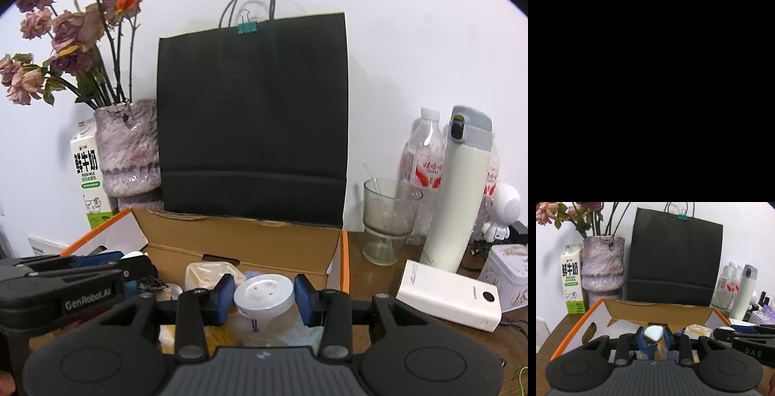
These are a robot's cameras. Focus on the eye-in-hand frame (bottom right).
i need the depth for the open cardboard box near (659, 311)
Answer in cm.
30.3 cm
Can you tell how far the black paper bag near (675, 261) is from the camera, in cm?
27.9 cm
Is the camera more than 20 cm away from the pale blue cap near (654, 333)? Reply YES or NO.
NO
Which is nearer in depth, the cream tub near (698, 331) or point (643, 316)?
the cream tub near (698, 331)
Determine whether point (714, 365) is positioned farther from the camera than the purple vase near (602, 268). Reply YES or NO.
NO
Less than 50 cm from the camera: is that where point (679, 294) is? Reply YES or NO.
YES
